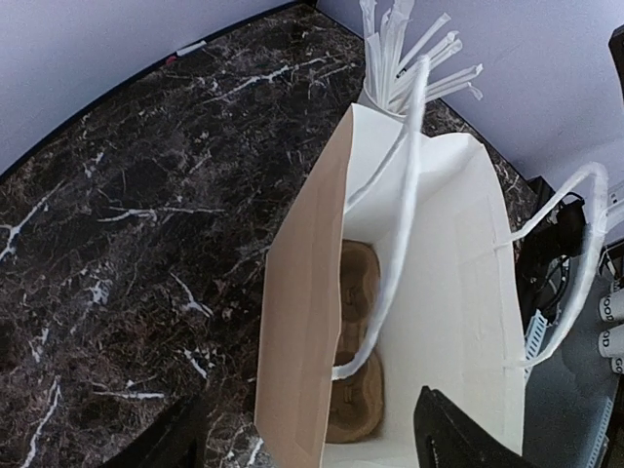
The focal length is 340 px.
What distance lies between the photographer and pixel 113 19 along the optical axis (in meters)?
0.362

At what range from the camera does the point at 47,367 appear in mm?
293

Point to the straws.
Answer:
(409, 58)

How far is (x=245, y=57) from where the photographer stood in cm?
54.2

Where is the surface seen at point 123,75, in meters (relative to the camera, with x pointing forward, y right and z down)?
(0.465, -0.305, -0.271)

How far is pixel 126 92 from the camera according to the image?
1.481 ft

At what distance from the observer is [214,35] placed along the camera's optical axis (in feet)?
1.816

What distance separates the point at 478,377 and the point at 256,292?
0.277 m

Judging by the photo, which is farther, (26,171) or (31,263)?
(26,171)

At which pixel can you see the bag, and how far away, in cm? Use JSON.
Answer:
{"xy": [458, 292], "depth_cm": 21.4}

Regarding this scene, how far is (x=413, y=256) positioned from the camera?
0.872 ft

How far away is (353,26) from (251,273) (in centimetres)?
67.6

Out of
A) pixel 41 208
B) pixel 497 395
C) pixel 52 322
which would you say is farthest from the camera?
pixel 41 208

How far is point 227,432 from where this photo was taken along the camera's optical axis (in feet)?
1.075

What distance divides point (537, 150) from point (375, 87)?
1.674 feet

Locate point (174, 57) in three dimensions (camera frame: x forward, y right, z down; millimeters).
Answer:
(509, -232, -319)

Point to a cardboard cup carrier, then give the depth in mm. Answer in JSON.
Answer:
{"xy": [356, 405], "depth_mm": 298}

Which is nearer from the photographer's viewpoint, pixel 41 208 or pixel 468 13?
pixel 41 208

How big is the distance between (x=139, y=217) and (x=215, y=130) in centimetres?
17.3

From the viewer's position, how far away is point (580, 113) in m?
0.500
